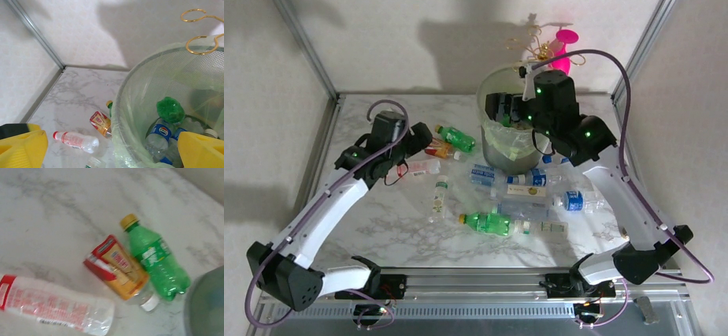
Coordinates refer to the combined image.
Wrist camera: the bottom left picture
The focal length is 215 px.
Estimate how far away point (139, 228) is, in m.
0.358
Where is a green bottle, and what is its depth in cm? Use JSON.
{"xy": [154, 259], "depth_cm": 34.5}
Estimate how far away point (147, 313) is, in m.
0.381
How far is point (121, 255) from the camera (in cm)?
31.4
